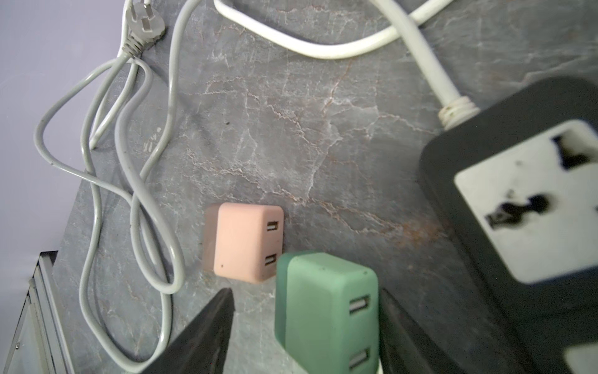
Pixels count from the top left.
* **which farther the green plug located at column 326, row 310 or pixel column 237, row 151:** pixel column 237, row 151
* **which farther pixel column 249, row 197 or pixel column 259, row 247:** pixel column 249, row 197
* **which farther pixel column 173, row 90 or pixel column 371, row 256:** pixel column 173, row 90
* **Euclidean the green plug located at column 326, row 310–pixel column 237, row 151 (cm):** 13
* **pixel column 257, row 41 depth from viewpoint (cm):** 17
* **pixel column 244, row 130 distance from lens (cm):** 17
